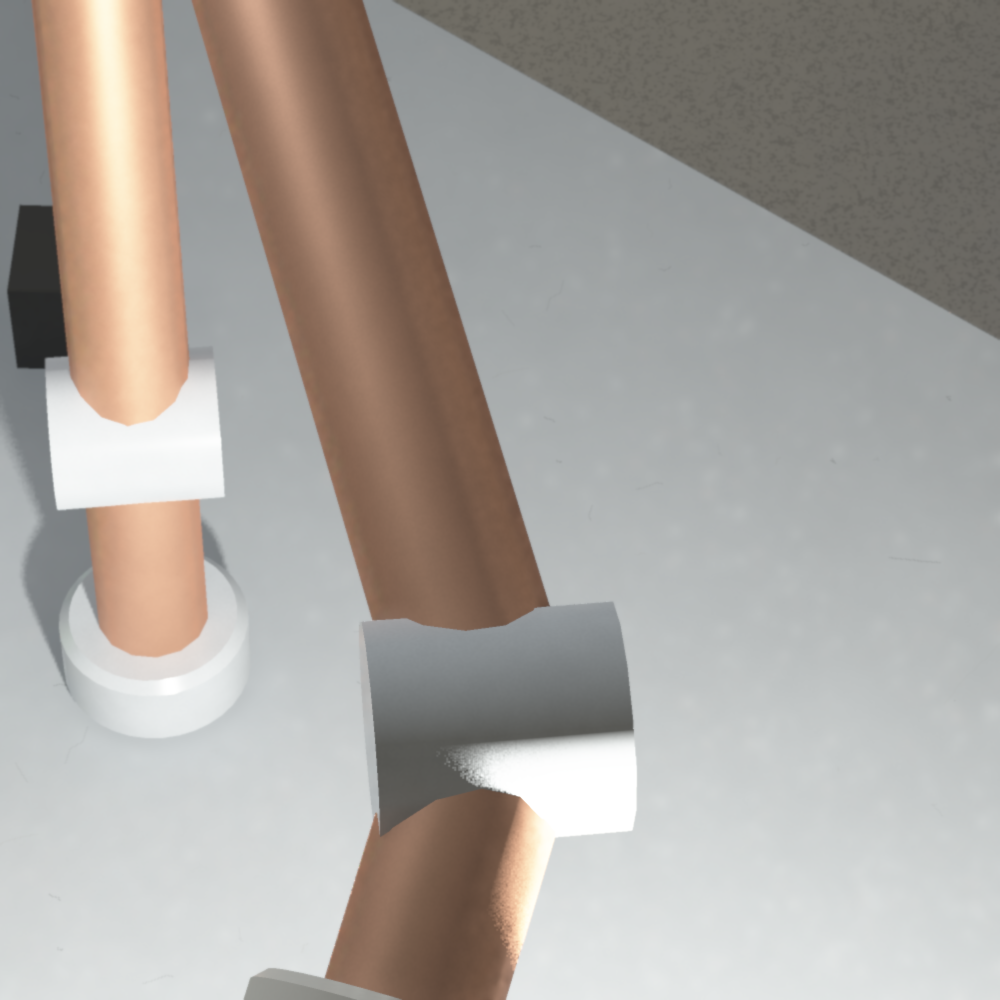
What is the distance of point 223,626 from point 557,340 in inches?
8.78

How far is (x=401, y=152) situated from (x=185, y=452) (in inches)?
15.67

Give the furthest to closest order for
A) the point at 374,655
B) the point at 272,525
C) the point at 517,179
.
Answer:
the point at 517,179 > the point at 272,525 > the point at 374,655

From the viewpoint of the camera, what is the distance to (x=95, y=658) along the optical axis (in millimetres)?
1374

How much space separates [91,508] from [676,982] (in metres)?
0.27

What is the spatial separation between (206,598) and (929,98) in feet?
5.30

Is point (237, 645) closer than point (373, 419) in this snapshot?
No

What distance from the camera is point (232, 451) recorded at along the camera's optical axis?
148.5 centimetres

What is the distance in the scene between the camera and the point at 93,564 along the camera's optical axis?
1.35 m

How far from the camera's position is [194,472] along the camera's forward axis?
4.218 feet

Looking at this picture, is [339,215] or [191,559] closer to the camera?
[339,215]

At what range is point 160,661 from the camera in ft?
4.51

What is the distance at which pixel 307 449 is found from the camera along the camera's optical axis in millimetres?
1486

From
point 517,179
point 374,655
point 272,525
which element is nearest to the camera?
point 374,655

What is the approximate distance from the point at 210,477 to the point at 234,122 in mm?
394

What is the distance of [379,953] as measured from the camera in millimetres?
830

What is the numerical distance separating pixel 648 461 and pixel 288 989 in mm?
685

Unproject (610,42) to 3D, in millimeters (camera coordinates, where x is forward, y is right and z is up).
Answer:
(2923, 88, 365)

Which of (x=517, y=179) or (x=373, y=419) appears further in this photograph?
(x=517, y=179)

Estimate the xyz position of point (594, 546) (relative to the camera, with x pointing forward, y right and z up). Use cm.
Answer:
(145.6, 3.8, -1.9)

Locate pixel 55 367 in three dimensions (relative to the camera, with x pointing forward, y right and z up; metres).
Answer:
(1.288, -0.156, 0.047)

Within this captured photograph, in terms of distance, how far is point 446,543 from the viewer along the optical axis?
33.58 inches

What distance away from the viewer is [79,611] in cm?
138.8
